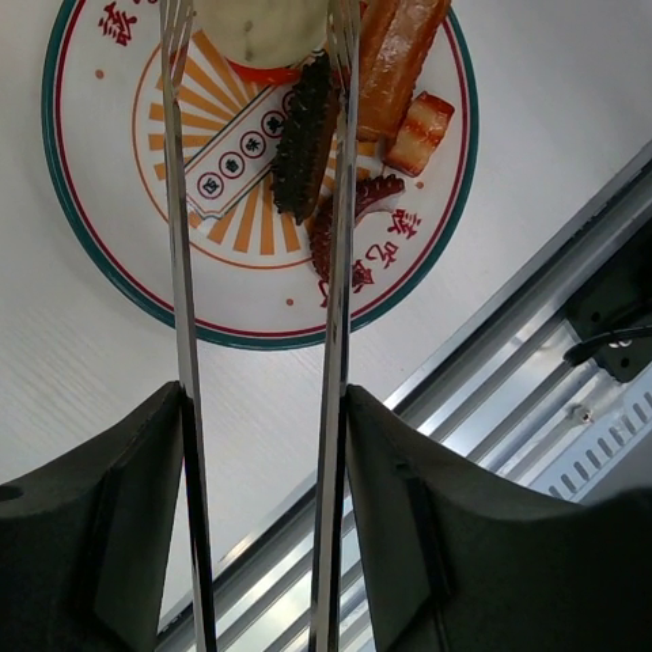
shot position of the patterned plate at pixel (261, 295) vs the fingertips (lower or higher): higher
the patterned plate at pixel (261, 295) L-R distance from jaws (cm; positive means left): +0.5
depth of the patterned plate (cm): 26.3
